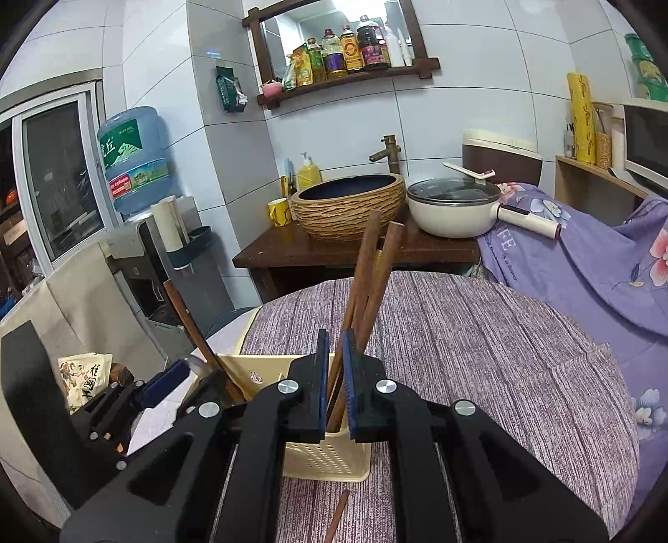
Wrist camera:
**Question:** How far back from the lens is the basket at pixel (326, 455), in centimetres? Return JSON.
**Answer:** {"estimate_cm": 16.0}

**Question:** Less than 20 cm between the lens and the chopsticks at pixel (375, 267)? Return JSON.
**Answer:** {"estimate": true}

**Question:** Would pixel (341, 240) be more than 200 cm from the camera in this shot? Return JSON.
**Answer:** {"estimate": false}

**Question:** How far is pixel (162, 386) from me, looking through this camera, in centimetres? Return JSON.
**Answer:** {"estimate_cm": 14.8}

**Question:** the depth at pixel (412, 426), in centimetres? Return JSON.
**Answer:** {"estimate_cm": 6.0}

**Question:** Could you tell me how far apart the chopsticks at pixel (375, 267) and the basket at pixel (326, 455) really are, in centimetres? Return JSON.
**Answer:** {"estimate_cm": 14.8}

**Question:** Between pixel (531, 383) and pixel (259, 175), which is nearer the lens? Return JSON.
**Answer:** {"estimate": "pixel (531, 383)"}

